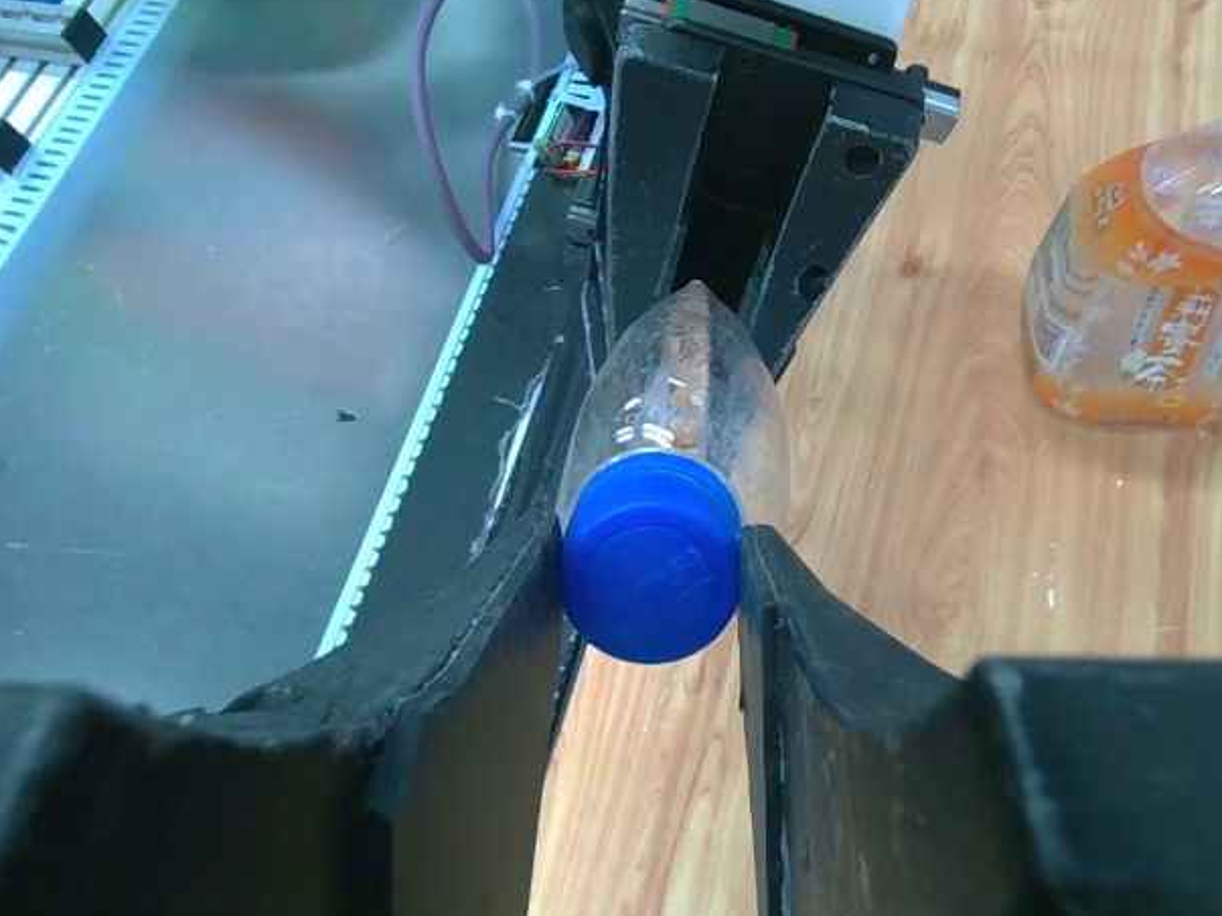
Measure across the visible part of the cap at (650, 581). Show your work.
Real size ≈ 3.4 cm
Edge pixels: (646, 662), (657, 452)
Apparent size = √((657 − 646)² + (662 − 452)²) = 210 px
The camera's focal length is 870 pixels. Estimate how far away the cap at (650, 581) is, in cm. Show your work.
Depth = focal length × real size ÷ apparent size = 870 × 3.4 ÷ 210 = 14.1 cm
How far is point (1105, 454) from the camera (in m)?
0.436
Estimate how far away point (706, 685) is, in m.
0.414
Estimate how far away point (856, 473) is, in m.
0.448
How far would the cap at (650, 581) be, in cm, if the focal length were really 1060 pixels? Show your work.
Depth = focal length × real size ÷ apparent size = 1060 × 3.4 ÷ 210 = 17.2 cm
